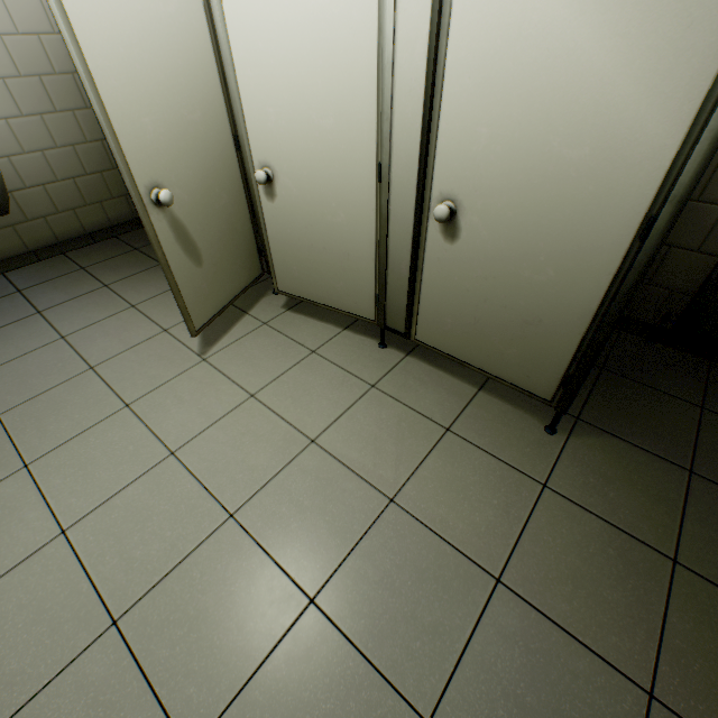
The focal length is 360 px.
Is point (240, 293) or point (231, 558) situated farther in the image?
point (240, 293)

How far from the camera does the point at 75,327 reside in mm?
2633

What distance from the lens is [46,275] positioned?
3.22 m

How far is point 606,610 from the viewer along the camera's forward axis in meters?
1.29

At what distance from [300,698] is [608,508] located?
55.4 inches

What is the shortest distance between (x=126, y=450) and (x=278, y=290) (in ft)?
4.46

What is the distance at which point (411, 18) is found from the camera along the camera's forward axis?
50.4 inches

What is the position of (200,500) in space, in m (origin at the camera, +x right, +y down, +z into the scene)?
(-0.72, 0.64, 1.63)

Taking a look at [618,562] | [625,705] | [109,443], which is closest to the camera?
[625,705]

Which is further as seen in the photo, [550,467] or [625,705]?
[550,467]

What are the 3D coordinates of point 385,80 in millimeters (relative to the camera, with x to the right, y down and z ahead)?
(106, -1119, 1441)

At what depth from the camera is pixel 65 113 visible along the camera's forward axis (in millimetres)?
3152

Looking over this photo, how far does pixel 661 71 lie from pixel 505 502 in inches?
61.2

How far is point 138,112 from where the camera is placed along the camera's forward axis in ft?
5.24

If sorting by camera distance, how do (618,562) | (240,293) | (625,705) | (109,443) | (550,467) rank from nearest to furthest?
(625,705), (618,562), (550,467), (109,443), (240,293)

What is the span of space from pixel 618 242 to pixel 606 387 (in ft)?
3.80

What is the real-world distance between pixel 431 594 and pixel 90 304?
313 centimetres

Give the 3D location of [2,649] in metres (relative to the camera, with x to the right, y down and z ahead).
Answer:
(-1.23, 1.00, 1.24)

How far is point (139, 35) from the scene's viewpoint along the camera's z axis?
5.01 feet

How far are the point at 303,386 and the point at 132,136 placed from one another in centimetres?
144

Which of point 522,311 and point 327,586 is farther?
point 522,311

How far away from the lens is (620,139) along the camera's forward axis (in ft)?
3.59

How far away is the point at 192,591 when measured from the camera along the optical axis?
4.46 ft
